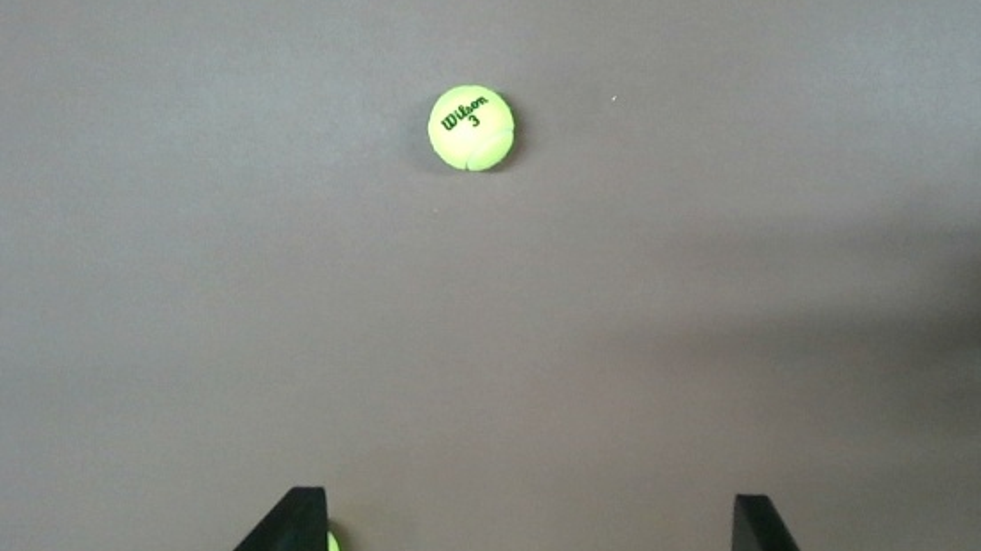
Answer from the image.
Say the move that gets the fingers lined up with the ball.
Options: right 6.9 cm; up 14.3 cm | left 6.9 cm; up 14.3 cm | right 6.9 cm; down 14.3 cm | left 6.9 cm; down 14.3 cm
left 6.9 cm; up 14.3 cm
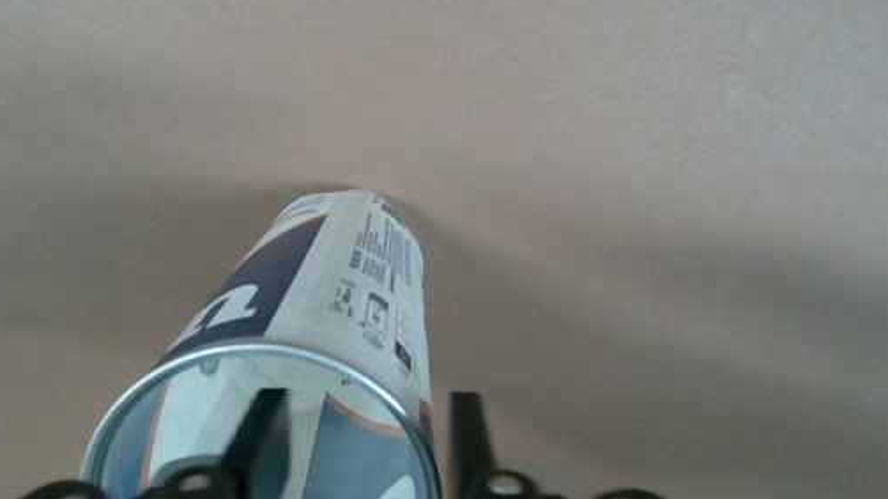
Say the move that gets the fingers lined up with the can @ (344, 278).
Options: left 0.9 cm; down 3.6 cm | left 0.9 cm; up 3.6 cm
left 0.9 cm; up 3.6 cm
